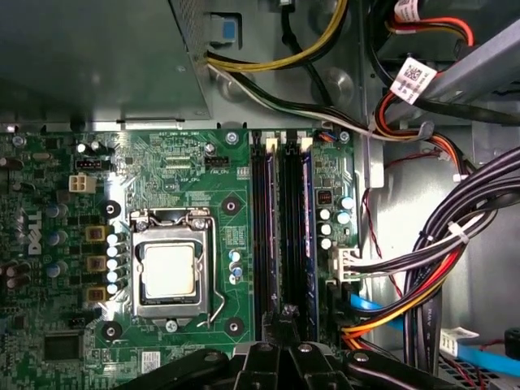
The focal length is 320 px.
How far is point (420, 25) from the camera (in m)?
0.151
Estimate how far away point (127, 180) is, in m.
0.202
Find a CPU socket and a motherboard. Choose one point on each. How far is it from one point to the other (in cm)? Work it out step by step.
CPU socket: pixel (174, 243), depth ≈ 19.6 cm
Motherboard: pixel (150, 244), depth ≈ 19.5 cm
Gap in the image plane ≈ 1.4 cm
Depth gap = 19.6 − 19.5 = 0.1 cm
Straight-line distance = √(gap in the image plane² + depth gap²) = √(1.4² + 0.1²) = 1.4 cm
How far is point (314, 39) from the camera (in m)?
0.223
